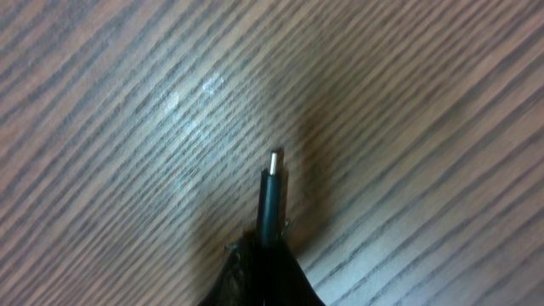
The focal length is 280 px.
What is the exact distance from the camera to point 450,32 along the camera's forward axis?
0.286ft

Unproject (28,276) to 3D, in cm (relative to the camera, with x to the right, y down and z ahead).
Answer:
(-8.9, 4.6, 10.1)

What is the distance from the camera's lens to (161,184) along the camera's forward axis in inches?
3.78

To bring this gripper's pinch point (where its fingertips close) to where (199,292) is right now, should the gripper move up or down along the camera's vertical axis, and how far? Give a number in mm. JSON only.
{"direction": "down", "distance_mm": 17}

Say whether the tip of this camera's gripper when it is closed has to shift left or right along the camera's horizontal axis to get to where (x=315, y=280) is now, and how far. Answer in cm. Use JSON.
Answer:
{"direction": "right", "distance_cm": 1.7}

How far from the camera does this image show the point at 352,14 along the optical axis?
0.087 metres

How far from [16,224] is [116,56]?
7.1cm

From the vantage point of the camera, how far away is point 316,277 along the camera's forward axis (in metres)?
0.100

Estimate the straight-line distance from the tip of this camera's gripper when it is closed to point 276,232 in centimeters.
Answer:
0.7

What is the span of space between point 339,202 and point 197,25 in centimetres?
7.6

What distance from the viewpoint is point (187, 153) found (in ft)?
0.309

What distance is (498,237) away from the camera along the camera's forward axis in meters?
0.097

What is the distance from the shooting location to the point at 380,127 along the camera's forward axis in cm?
9.2

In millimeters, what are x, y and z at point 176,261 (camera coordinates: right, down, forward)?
(-34, 40, 100)

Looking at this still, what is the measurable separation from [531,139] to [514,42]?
0.033 m

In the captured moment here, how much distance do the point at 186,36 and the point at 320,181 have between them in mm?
65

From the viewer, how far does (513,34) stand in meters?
0.087

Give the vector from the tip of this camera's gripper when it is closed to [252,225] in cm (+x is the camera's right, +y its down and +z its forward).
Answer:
(-0.6, -0.9, 0.3)

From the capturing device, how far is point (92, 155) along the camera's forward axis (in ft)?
0.311

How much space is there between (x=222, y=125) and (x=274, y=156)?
0.068 feet

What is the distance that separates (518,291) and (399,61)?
0.309 ft

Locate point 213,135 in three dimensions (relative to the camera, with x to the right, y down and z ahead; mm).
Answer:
(-19, -5, 93)
